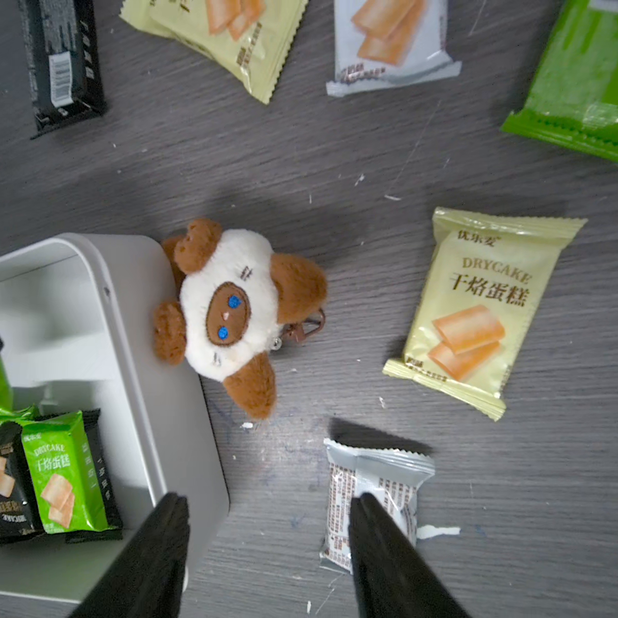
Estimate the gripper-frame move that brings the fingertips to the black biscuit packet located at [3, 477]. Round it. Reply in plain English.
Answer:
It's 19 centimeters to the left, 11 centimeters down and 10 centimeters forward in the gripper's frame.
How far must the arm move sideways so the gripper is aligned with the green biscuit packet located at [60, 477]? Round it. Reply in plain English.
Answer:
Maybe 14 centimeters to the left.
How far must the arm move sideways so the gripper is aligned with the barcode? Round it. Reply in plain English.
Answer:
Maybe 13 centimeters to the left.
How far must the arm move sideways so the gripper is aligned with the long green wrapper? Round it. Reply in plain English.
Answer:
Maybe 12 centimeters to the right.
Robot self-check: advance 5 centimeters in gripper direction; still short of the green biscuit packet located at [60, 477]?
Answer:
yes
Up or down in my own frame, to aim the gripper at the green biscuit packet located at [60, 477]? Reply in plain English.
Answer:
Go down.
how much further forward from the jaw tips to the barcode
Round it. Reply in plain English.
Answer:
About 17 centimeters.
